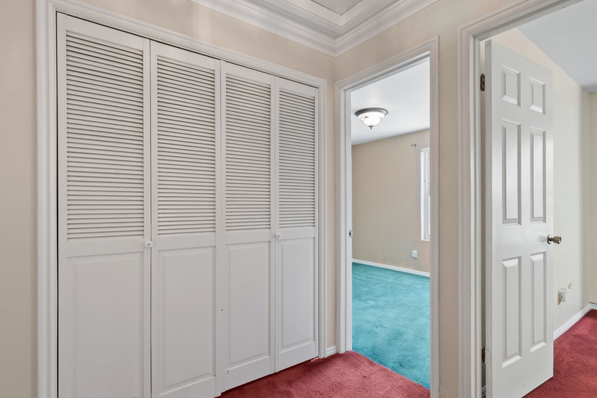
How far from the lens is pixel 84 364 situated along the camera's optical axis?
167 centimetres

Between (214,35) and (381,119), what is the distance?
10.1ft

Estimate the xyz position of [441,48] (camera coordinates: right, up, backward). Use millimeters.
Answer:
(843, 878, -1859)

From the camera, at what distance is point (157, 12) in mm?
1907

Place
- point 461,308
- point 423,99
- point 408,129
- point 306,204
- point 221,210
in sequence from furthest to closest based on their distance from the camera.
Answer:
point 408,129 > point 423,99 > point 306,204 > point 221,210 > point 461,308

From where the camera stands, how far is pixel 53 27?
64.0 inches

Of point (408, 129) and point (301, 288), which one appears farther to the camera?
point (408, 129)

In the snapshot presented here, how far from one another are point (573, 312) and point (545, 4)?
3096 mm

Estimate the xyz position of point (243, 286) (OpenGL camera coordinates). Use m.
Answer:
(-0.36, -0.58, -2.17)

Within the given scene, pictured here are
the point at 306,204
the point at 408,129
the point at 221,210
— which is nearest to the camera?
the point at 221,210

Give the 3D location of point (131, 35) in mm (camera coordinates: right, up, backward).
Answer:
(-885, 868, -1827)

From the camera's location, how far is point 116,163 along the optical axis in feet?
5.81

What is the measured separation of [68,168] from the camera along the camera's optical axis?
1.66 m

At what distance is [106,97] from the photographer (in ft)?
5.75

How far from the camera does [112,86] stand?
1773 mm

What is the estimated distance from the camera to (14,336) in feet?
5.01

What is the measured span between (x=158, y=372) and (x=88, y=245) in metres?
0.80

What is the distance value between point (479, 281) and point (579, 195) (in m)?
2.51

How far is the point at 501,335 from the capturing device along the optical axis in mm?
1781

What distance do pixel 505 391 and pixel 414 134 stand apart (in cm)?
459

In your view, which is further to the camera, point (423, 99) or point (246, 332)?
point (423, 99)

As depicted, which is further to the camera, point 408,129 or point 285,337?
point 408,129

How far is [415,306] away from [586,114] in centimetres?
290
